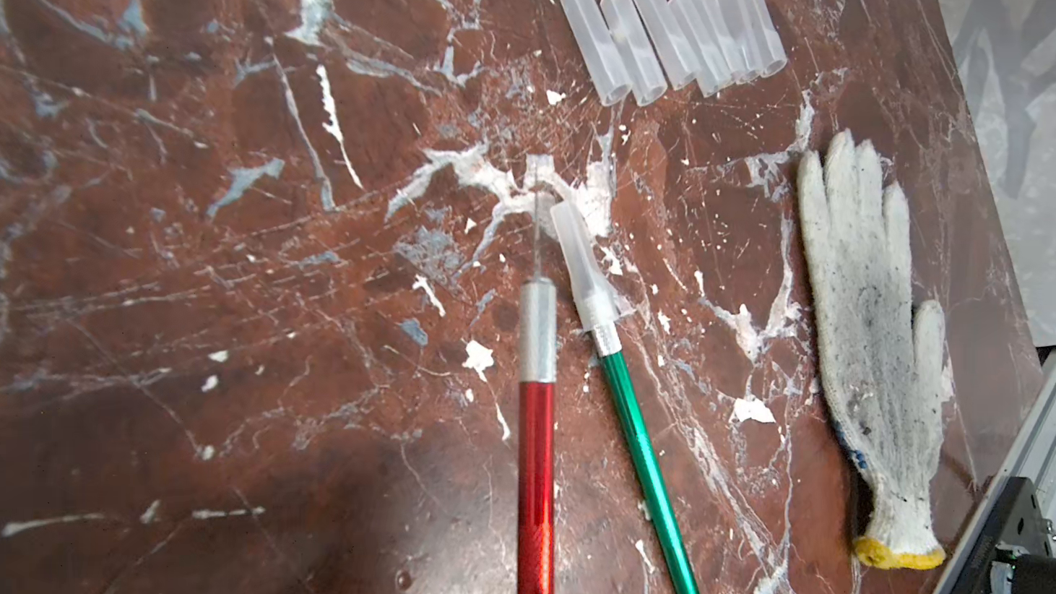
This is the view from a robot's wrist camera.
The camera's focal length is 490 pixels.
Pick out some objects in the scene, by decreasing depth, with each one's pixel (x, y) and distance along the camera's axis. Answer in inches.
white cotton glove: [881, 361], 10.5 in
clear plastic cap: [595, 299], 6.3 in

